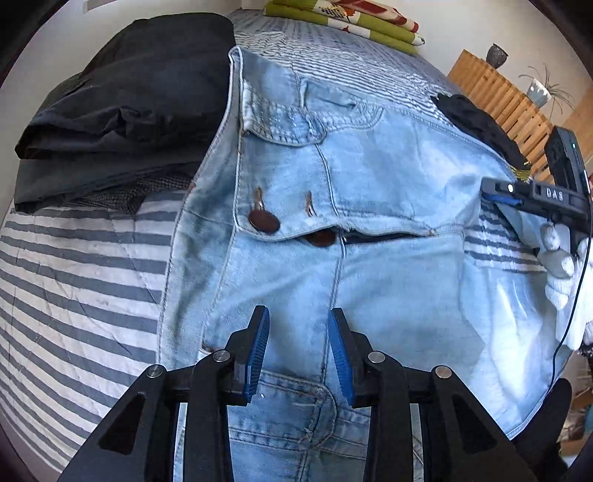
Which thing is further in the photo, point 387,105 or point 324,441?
point 387,105

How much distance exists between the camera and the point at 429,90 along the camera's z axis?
0.47 metres

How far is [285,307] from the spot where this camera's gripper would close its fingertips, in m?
0.01

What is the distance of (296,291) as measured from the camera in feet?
0.49

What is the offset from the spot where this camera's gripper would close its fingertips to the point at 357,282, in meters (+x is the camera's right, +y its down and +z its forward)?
(0.042, -0.013, 0.020)

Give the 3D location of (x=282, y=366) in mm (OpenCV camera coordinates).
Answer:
(-9, 72, 128)

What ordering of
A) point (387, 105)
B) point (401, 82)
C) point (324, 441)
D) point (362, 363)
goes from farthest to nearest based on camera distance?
point (401, 82), point (387, 105), point (324, 441), point (362, 363)

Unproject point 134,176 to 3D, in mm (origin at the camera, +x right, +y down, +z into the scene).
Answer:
(-131, -59, 142)

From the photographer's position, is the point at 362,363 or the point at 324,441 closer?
the point at 362,363

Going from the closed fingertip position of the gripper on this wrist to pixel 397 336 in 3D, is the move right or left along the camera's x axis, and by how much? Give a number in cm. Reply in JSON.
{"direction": "right", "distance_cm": 6.9}

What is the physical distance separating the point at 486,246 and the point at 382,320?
22.2 centimetres

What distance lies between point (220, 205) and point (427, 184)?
23.1 centimetres

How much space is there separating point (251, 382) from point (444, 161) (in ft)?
1.17

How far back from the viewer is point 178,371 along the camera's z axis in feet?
0.23

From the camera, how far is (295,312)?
5.61 inches

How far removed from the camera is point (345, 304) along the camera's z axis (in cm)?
14.4

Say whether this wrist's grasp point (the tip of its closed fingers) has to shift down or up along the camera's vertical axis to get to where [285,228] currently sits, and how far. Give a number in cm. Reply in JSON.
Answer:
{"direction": "up", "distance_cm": 5.0}

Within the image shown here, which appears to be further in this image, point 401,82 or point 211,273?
point 401,82

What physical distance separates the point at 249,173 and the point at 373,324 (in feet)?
0.49

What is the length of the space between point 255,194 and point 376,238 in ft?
0.33

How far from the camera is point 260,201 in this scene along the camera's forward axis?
173 millimetres

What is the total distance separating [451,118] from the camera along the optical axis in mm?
390

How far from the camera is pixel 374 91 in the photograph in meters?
0.34

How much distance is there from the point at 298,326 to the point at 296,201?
0.314 feet

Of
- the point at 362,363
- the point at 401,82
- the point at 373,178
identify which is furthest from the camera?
the point at 401,82

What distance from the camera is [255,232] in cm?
15.9

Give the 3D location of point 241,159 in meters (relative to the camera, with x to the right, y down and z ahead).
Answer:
(-0.045, -0.073, 0.172)
